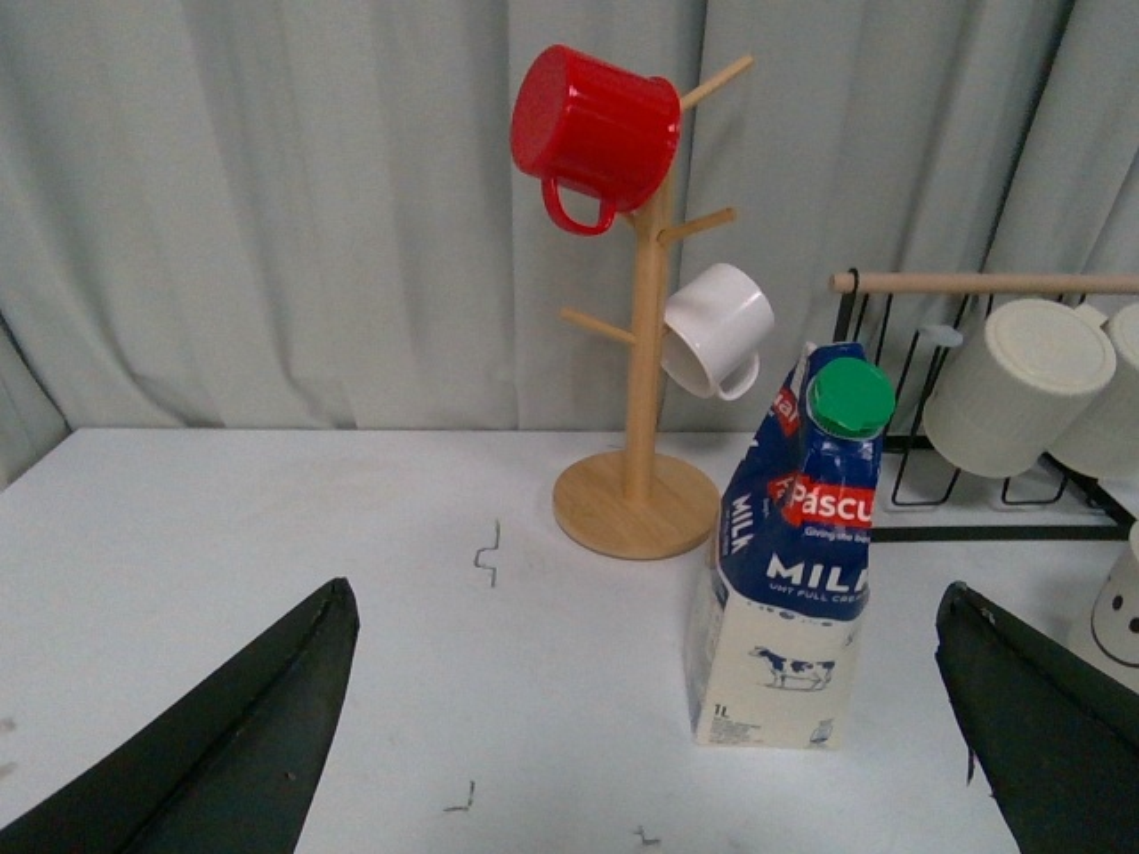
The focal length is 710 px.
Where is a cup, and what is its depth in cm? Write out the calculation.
Pixel: (595, 125)
Opposite edges: (562, 227), (615, 66)
Size in the image = sqrt((615 - 562)**2 + (227 - 66)**2) = 169 px
Actual size ~ 8.4 cm
Depth = focal length * actual size / size in the image = 710 * 8.4 / 169 = 35.3 cm
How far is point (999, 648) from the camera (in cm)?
8.6
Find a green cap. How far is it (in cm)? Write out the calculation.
Pixel: (851, 392)
Opposite edges: (822, 370), (880, 427)
Size in the image = sqrt((880 - 822)**2 + (427 - 370)**2) = 81 px
Actual size ~ 3.1 cm
Depth = focal length * actual size / size in the image = 710 * 3.1 / 81 = 27.2 cm
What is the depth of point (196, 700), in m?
0.074
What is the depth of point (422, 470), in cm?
59.4
